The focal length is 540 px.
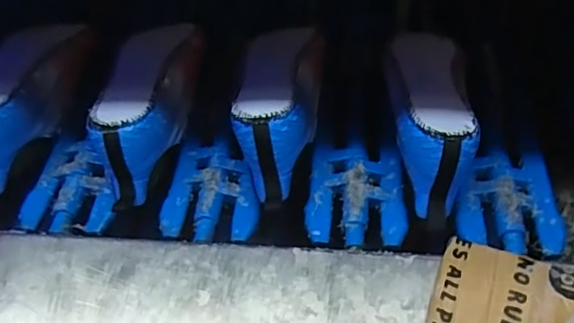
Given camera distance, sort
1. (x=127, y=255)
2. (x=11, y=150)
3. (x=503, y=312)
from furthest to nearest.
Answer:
(x=11, y=150), (x=127, y=255), (x=503, y=312)

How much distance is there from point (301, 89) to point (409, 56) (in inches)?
4.76

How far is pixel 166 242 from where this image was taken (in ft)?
1.547

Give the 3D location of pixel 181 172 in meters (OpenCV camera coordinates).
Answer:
(-0.110, 0.011, 0.563)

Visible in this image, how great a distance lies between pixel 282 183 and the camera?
1.626 ft

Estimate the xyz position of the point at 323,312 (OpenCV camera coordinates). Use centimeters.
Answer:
(2.8, 11.7, 42.1)

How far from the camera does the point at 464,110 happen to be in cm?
48.4

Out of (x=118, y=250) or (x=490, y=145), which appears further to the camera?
(x=490, y=145)

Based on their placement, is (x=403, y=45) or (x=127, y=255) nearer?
(x=127, y=255)

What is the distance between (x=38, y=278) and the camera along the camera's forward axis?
0.453 metres

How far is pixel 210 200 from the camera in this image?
20.67 inches

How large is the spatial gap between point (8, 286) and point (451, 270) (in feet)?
1.188

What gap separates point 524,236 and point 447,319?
14.0cm

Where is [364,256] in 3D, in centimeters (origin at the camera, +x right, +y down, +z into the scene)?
(6.4, 7.9, 45.1)

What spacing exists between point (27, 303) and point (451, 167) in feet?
1.207

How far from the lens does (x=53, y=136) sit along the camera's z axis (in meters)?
0.593

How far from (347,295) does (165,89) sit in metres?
0.270

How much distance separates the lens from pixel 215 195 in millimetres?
529

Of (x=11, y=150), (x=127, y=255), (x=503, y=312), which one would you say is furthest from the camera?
(x=11, y=150)

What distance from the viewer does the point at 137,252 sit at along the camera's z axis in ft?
1.525

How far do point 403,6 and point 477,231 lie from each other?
2.022 ft

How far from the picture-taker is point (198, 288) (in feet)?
1.444

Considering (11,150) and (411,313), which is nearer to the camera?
(411,313)
